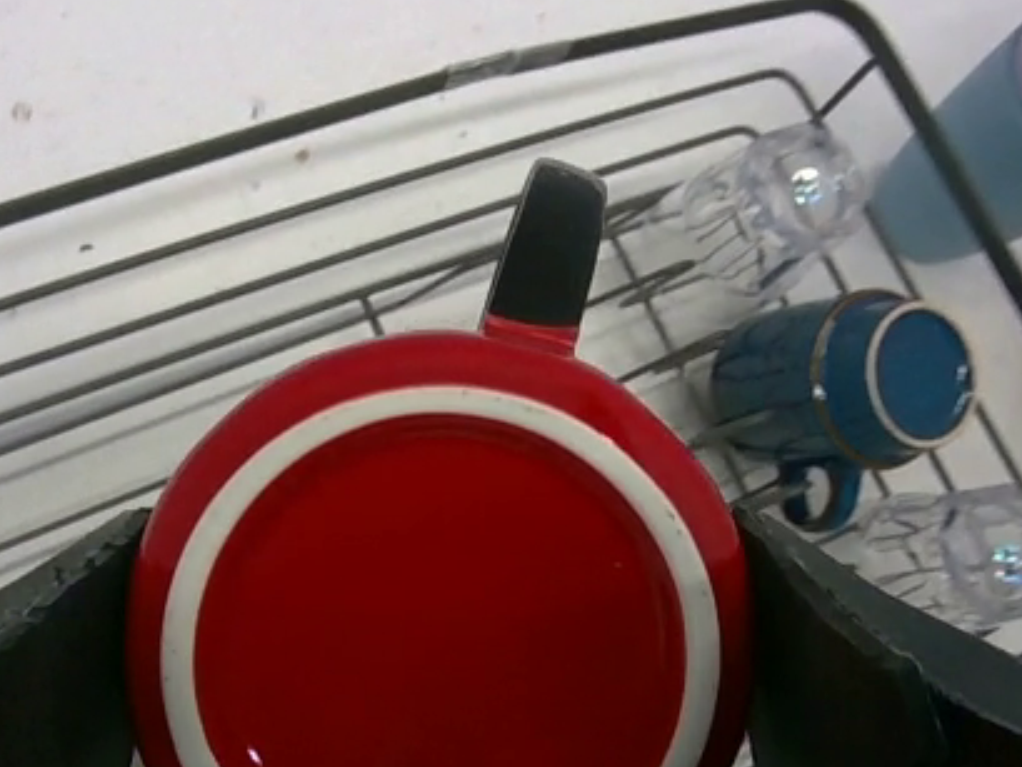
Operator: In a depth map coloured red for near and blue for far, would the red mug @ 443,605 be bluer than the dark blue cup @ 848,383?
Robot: No
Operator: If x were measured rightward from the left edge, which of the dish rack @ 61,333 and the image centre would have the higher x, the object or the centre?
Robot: The centre
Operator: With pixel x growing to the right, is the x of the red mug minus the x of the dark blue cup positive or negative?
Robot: Negative
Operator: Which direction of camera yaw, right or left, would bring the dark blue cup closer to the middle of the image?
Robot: Right
